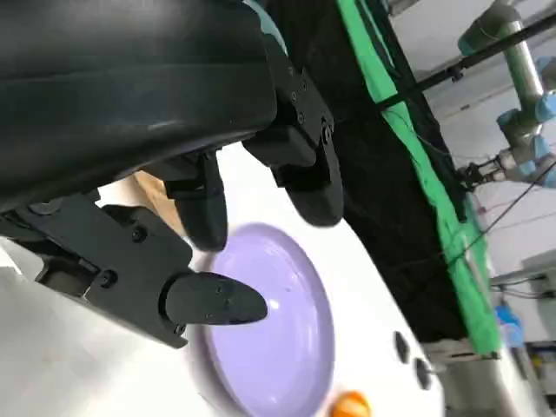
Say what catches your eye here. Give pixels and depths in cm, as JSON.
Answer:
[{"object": "plate", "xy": [278, 330], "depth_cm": 36.1}]

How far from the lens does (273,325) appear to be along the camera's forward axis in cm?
35.7

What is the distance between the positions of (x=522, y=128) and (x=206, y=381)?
1212 mm

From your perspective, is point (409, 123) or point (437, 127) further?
point (437, 127)

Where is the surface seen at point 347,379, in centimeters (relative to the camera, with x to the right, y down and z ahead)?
(8.4, 21.9, 43.8)

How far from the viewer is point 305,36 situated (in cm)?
89.7

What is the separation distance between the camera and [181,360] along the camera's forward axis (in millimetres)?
265

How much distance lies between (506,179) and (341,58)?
2.645ft

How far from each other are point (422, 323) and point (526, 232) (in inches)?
46.81

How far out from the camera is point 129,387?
0.744 ft

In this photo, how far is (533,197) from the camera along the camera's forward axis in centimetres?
170.6

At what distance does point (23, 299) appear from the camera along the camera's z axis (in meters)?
0.199

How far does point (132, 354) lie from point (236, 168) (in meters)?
0.244

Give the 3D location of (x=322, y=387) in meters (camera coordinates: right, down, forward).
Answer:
(0.042, 0.186, 0.356)

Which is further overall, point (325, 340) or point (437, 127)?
point (437, 127)

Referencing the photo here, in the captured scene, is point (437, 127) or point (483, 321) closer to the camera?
point (483, 321)

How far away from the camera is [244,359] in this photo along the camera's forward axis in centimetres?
30.9

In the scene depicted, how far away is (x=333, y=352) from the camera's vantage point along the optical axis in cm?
39.0
